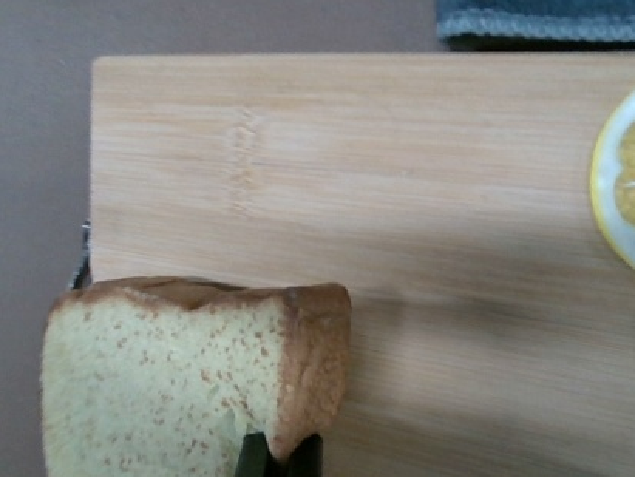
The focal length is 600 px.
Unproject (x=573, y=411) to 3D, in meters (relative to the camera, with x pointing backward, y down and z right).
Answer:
(-0.162, 0.048, 0.071)

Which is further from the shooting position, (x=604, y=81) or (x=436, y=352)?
(x=436, y=352)

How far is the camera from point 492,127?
6.50 inches

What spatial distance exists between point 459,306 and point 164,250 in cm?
10.8

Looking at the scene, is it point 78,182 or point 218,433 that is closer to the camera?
point 218,433

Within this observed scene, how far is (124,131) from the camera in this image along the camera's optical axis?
221mm

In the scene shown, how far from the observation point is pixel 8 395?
0.278 meters

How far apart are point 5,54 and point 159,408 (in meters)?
0.181

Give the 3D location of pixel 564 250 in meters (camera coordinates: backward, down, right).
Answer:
(-0.160, 0.003, 0.067)

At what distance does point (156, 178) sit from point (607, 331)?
6.10 inches

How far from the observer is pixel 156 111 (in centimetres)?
21.4

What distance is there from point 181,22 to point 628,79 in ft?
0.494

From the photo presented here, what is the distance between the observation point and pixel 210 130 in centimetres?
20.5

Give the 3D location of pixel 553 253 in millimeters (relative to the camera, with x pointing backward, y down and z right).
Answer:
(-161, 4, 64)

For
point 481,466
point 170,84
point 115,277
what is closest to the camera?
point 481,466

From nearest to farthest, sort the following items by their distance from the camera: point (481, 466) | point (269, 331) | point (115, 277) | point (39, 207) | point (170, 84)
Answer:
point (269, 331) → point (481, 466) → point (170, 84) → point (115, 277) → point (39, 207)

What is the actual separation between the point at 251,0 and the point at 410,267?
0.352 feet

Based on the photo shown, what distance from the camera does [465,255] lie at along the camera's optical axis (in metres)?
0.171

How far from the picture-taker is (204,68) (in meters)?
0.203

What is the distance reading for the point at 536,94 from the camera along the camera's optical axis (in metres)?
0.159

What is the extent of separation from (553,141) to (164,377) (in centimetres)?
12.3

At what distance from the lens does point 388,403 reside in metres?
0.185

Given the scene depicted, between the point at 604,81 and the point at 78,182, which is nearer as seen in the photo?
the point at 604,81
